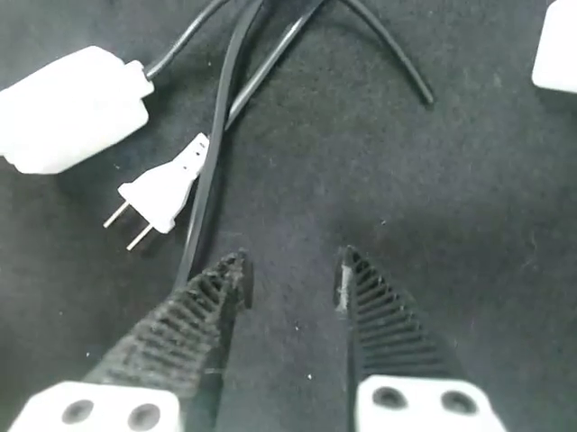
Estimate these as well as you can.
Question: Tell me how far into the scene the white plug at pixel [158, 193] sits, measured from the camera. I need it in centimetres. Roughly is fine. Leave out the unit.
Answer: 15

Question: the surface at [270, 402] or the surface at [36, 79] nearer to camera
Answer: surface at [36, 79]

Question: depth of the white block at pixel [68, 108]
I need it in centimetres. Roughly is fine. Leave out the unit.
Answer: 14

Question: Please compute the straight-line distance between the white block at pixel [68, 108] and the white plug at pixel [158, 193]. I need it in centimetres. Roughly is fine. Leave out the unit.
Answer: 4

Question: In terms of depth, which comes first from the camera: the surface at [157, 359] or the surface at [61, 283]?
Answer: surface at [157, 359]

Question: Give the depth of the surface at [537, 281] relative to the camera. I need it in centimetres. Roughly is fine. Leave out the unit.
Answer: 16

